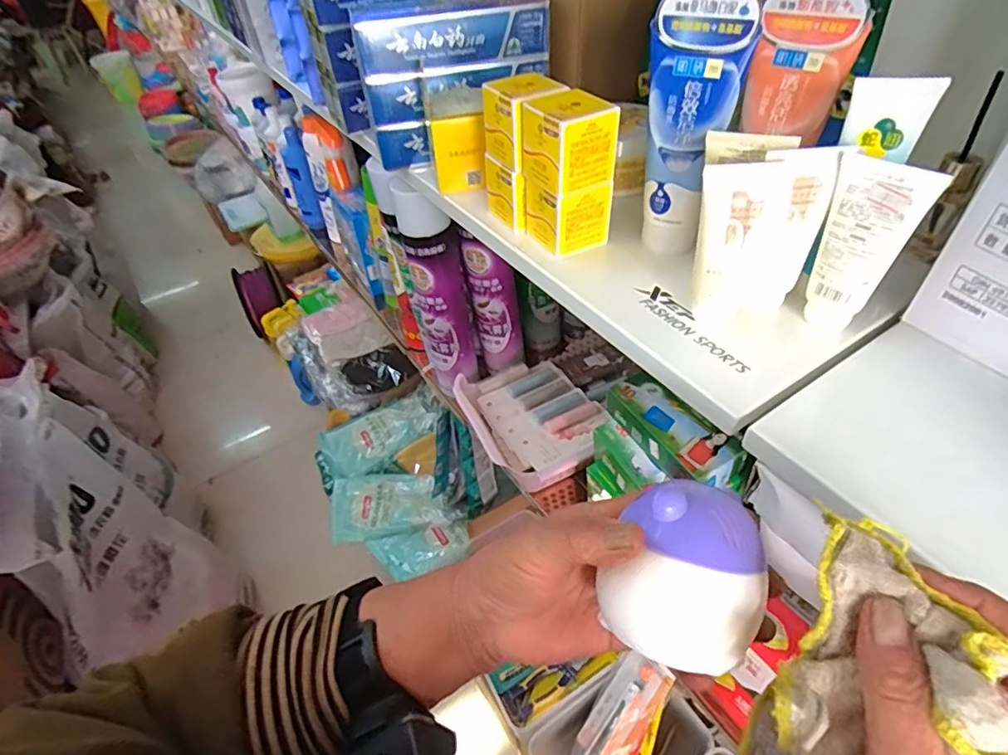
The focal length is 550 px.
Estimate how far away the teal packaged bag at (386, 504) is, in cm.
127.8
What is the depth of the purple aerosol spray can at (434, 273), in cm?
73.5
